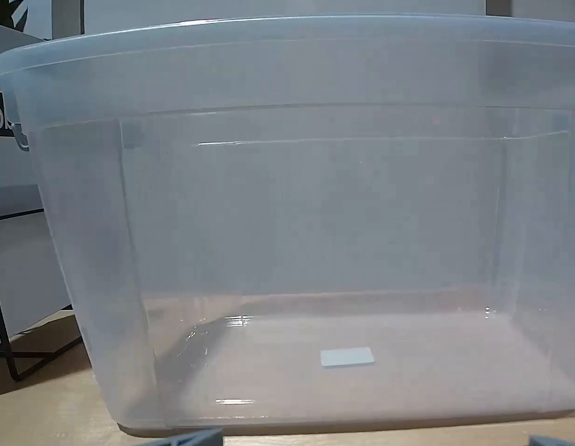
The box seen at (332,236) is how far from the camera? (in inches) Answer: 9.8
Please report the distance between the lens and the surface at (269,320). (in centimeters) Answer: 26.0
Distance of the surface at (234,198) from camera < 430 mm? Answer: yes
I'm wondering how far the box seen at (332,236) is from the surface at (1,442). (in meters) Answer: 0.264
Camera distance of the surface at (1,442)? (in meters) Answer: 0.291
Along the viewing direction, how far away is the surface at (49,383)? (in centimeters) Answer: 38.3
